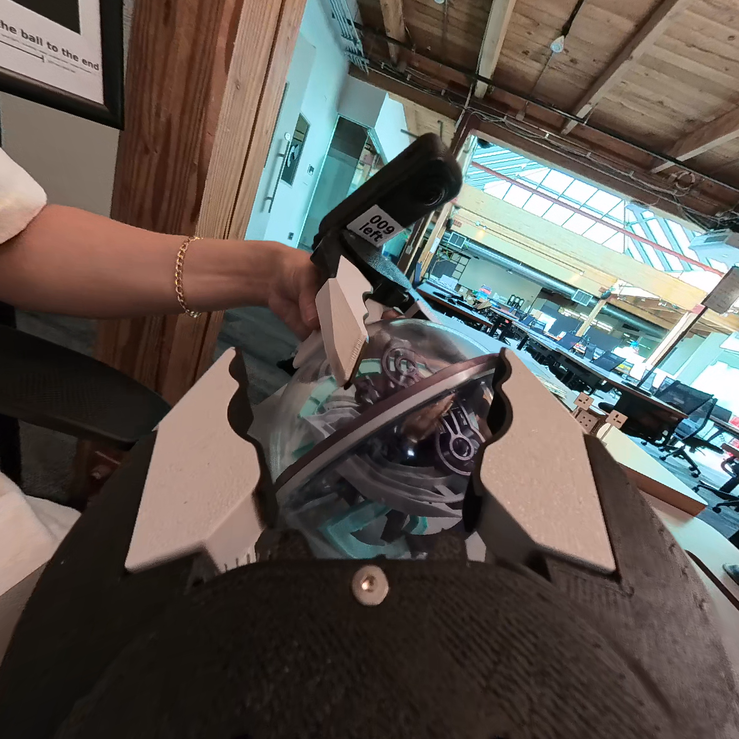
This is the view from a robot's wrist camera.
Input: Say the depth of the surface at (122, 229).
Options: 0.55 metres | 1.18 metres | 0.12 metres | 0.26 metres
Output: 0.26 metres
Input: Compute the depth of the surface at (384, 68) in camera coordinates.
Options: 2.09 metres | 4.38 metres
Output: 4.38 metres
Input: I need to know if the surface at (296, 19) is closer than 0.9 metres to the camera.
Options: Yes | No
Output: Yes
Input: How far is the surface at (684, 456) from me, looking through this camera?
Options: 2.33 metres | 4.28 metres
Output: 4.28 metres
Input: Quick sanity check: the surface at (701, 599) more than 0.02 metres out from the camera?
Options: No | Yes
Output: Yes
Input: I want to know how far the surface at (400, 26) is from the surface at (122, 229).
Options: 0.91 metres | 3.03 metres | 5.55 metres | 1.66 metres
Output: 5.55 metres
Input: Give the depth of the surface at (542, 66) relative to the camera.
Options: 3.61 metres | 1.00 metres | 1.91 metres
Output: 3.61 metres
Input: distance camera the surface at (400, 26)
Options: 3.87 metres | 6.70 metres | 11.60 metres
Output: 3.87 metres
